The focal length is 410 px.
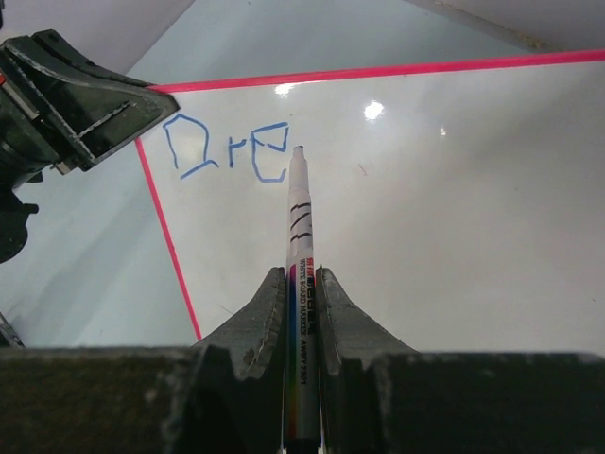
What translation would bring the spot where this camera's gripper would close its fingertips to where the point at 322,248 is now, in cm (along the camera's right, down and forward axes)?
(1.7, 0.0, 19.2)

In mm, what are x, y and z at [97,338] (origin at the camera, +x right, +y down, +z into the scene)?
(-263, 143, 518)

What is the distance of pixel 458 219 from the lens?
0.991 feet

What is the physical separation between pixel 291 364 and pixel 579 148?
0.828 feet

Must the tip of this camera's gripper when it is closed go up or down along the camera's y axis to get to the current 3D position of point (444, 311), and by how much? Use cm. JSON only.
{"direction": "down", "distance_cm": 5.4}

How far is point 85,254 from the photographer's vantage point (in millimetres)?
568

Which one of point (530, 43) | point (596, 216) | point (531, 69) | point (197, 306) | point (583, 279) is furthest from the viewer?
point (530, 43)

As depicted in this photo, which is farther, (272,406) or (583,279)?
(583,279)

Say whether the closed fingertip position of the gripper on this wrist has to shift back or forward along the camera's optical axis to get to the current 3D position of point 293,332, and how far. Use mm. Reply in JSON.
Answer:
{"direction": "back", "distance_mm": 36}

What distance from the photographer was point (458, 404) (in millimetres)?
31

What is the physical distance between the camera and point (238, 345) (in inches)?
3.03

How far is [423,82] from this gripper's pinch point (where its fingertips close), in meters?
0.17

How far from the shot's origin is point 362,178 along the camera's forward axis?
11.94 inches

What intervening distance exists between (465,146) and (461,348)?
0.612 ft

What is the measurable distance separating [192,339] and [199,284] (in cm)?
14.8

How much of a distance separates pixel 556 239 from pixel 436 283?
93mm

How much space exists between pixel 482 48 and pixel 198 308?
18.74 inches

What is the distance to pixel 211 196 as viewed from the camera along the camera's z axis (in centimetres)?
34.0

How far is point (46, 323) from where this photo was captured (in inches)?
21.45

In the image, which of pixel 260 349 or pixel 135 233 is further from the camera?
pixel 135 233

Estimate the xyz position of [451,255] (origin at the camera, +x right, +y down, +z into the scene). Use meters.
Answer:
(0.117, 0.023, 0.318)

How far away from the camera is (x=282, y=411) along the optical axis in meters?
0.10

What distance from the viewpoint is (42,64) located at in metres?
0.29

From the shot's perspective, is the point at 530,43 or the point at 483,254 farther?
the point at 530,43

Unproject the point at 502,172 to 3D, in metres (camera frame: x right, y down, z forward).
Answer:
(0.138, -0.037, 0.278)

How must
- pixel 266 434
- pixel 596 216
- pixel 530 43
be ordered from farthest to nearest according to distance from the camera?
pixel 530 43, pixel 596 216, pixel 266 434

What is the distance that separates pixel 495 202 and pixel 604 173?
0.07 metres
